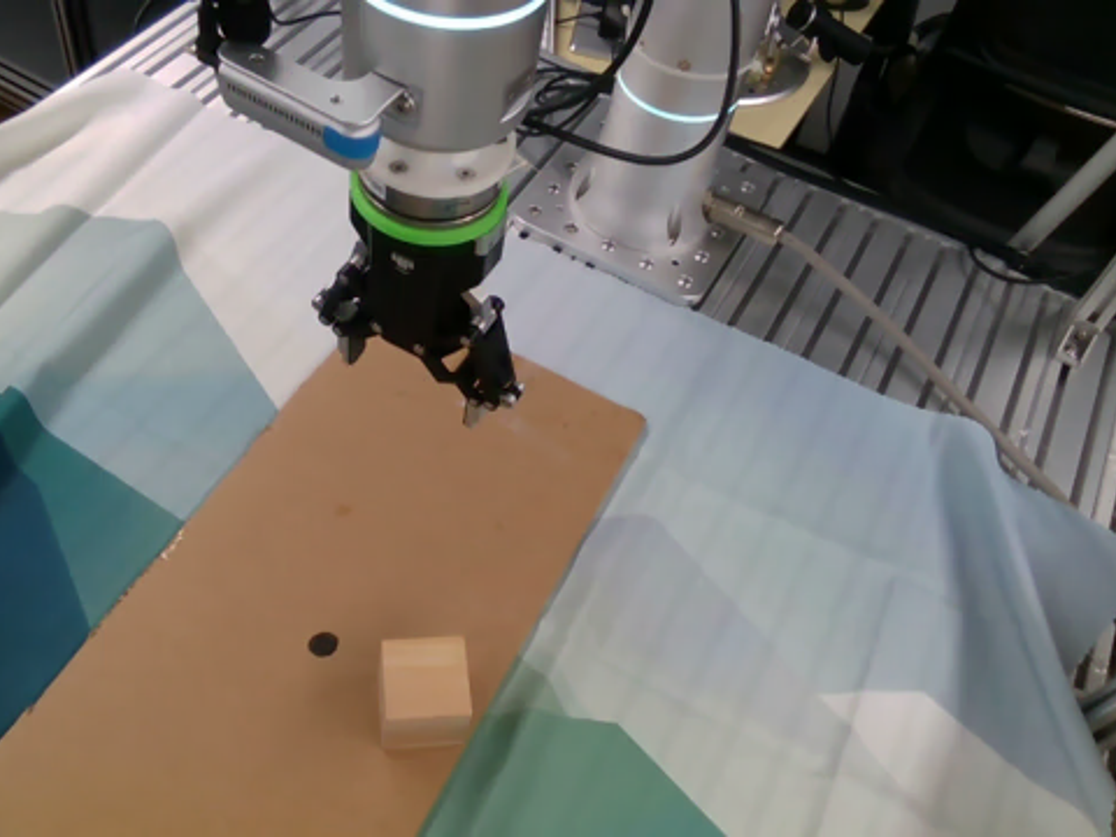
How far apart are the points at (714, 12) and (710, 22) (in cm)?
0.9
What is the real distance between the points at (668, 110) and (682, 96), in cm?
2.1
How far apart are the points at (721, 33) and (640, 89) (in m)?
0.10
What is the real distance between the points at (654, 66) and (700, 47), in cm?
5.0
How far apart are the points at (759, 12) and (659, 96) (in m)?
0.12
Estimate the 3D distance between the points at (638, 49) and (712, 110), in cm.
9.2
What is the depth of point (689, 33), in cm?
95.0
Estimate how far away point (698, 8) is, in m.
0.93
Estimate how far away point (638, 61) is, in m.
1.00
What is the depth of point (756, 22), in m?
0.95
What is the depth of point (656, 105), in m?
1.02
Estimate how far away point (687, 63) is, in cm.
97.2
